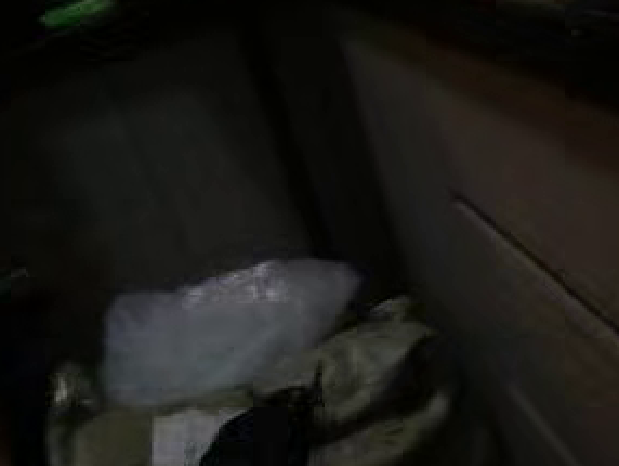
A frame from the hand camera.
Pixel x=195, y=376 sits 116cm from the camera.
Measured in 3D, the distance from pixel x=470, y=250 to pixel x=470, y=187 is 11cm.
Between pixel x=124, y=432 and pixel x=470, y=250, the one lying at greater depth is pixel x=124, y=432.
Of the two, pixel x=364, y=369 and pixel x=444, y=165, the farther is pixel x=364, y=369.
